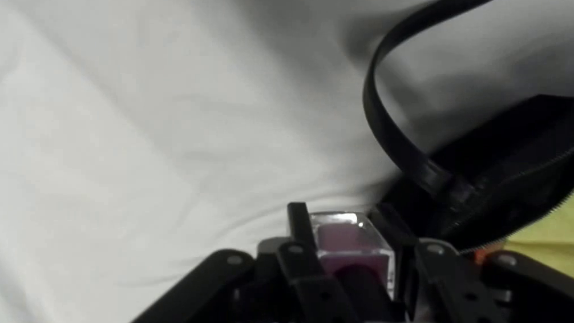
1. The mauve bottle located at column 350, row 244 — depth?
14.7 cm
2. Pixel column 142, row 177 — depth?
35.6 cm
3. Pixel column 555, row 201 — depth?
29.7 cm
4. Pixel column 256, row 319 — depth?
11.8 cm
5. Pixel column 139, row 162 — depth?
34.9 cm
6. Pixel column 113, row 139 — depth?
33.8 cm
